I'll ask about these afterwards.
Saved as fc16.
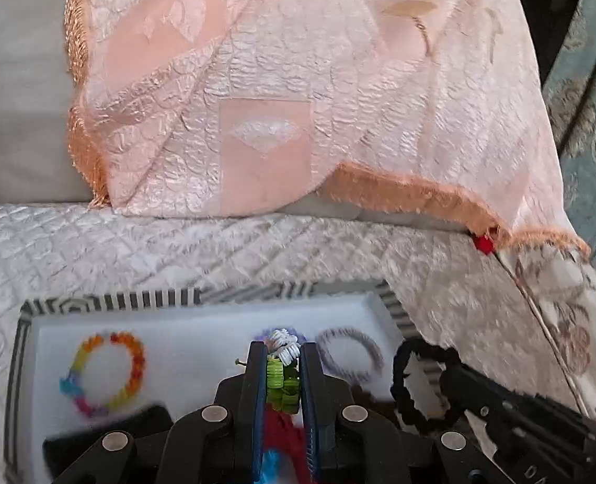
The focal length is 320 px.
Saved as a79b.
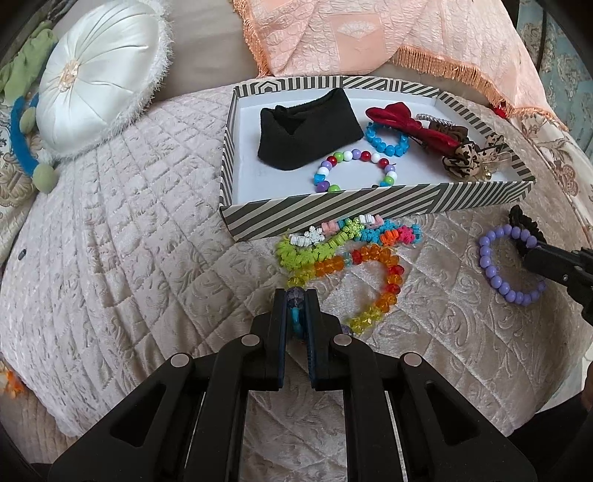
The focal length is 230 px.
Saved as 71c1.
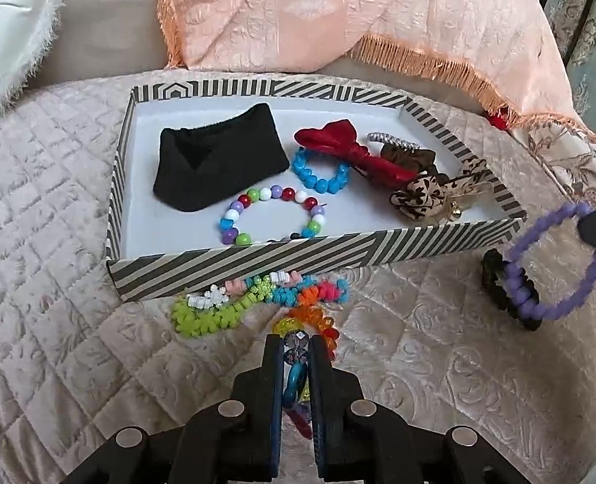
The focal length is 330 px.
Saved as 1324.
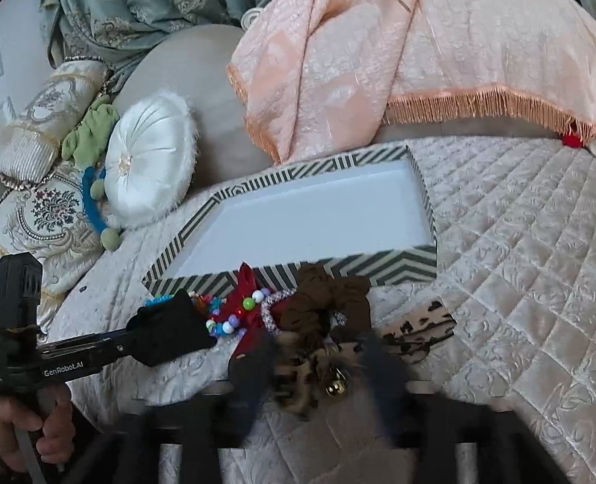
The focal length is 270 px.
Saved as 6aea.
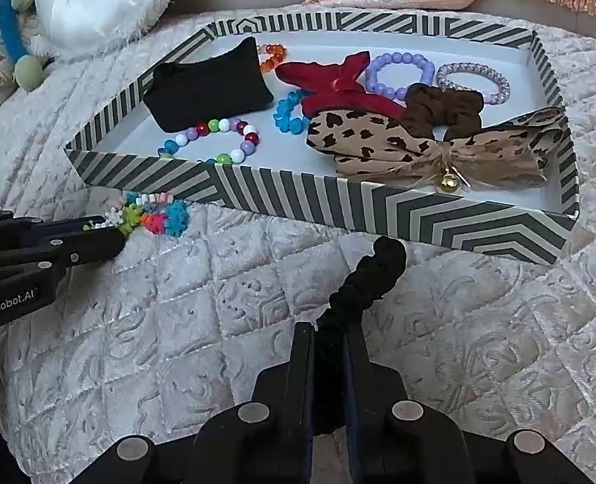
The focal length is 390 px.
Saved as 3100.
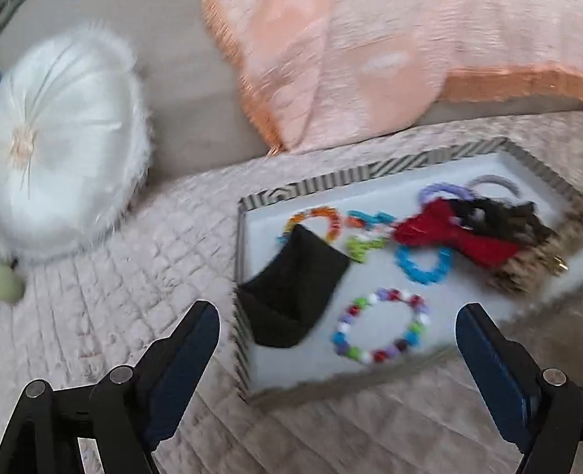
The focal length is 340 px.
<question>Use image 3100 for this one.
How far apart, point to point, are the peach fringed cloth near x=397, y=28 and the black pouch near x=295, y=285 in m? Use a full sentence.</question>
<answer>Going straight from the peach fringed cloth near x=397, y=28 to the black pouch near x=295, y=285 covers 0.392 m.</answer>
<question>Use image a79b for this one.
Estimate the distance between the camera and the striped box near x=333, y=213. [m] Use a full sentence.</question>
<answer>Relative to the camera, the striped box near x=333, y=213 sits at a depth of 0.139 m.</answer>
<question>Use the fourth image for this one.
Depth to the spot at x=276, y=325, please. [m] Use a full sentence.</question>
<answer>Measured from the camera, the spot at x=276, y=325 is 0.173 m away.</answer>
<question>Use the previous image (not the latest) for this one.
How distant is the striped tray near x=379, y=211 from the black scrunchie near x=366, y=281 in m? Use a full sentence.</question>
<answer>The distance of the black scrunchie near x=366, y=281 from the striped tray near x=379, y=211 is about 0.050 m.</answer>
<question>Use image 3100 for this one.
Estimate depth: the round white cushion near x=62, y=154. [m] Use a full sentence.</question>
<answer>The distance between the lens and the round white cushion near x=62, y=154 is 0.393 m.</answer>
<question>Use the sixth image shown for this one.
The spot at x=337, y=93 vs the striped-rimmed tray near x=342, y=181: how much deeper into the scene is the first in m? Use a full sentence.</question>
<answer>The extra depth of the spot at x=337, y=93 over the striped-rimmed tray near x=342, y=181 is 0.105 m.</answer>
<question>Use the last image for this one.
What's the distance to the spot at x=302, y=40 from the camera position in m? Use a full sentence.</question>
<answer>The spot at x=302, y=40 lies at roughly 0.415 m from the camera.</answer>
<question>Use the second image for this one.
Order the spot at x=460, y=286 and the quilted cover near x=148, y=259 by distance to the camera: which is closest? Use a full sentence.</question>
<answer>Between the spot at x=460, y=286 and the quilted cover near x=148, y=259, the lens is nearest to the spot at x=460, y=286.</answer>
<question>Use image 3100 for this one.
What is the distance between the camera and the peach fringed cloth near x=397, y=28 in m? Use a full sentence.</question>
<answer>Measured from the camera, the peach fringed cloth near x=397, y=28 is 0.395 m away.</answer>
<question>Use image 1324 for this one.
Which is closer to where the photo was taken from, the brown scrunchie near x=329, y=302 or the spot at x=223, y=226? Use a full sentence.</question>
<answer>Between the brown scrunchie near x=329, y=302 and the spot at x=223, y=226, the lens is nearest to the brown scrunchie near x=329, y=302.</answer>
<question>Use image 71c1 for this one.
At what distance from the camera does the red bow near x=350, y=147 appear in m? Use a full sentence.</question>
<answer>From where the picture was taken, the red bow near x=350, y=147 is about 0.263 m away.</answer>
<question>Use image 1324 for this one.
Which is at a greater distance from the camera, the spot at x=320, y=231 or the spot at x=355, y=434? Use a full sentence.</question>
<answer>Between the spot at x=320, y=231 and the spot at x=355, y=434, the one lying at greater depth is the spot at x=320, y=231.</answer>
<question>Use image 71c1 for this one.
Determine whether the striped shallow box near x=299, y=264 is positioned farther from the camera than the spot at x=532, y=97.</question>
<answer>No</answer>
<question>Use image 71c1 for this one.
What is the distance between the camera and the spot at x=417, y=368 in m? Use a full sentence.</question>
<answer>The depth of the spot at x=417, y=368 is 0.167 m.</answer>
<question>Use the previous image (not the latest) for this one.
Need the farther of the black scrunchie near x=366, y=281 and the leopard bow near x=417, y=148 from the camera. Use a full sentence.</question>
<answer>Comparing the leopard bow near x=417, y=148 and the black scrunchie near x=366, y=281, the more distant object is the leopard bow.</answer>
